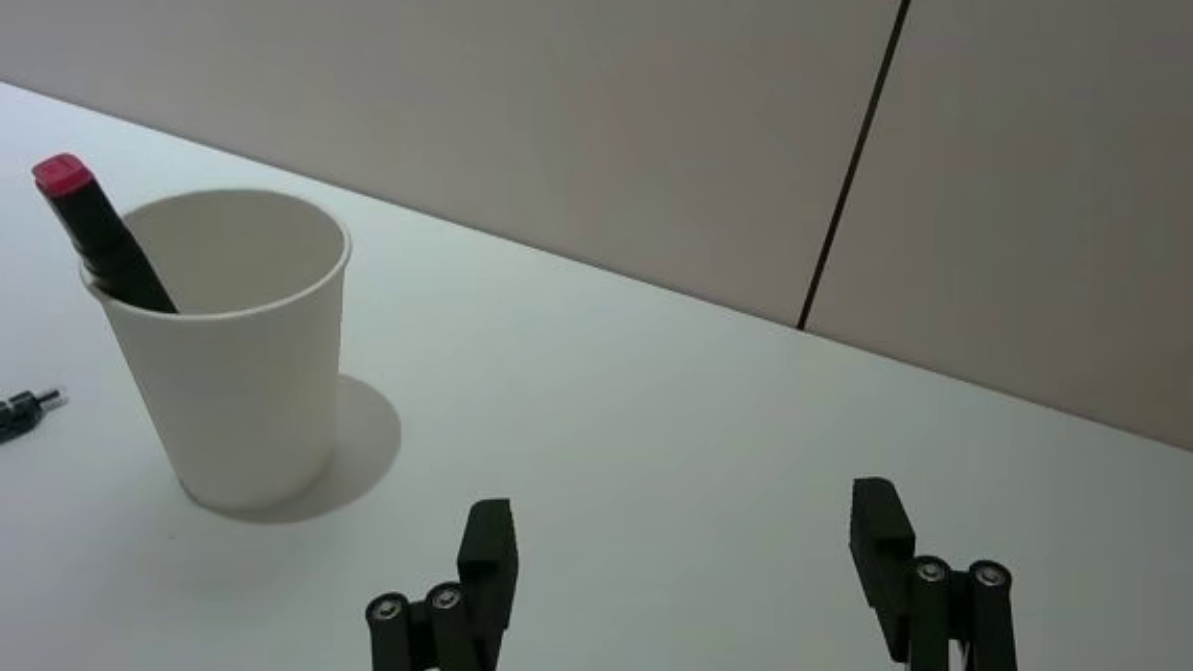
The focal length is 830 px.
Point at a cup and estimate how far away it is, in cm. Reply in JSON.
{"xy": [235, 371], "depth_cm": 28.6}
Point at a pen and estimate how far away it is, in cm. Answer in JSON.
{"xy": [118, 266], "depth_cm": 26.5}
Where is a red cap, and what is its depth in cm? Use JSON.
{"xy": [63, 172], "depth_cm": 24.3}
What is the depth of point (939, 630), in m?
0.140
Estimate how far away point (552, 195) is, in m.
0.516
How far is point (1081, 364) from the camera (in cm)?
46.7
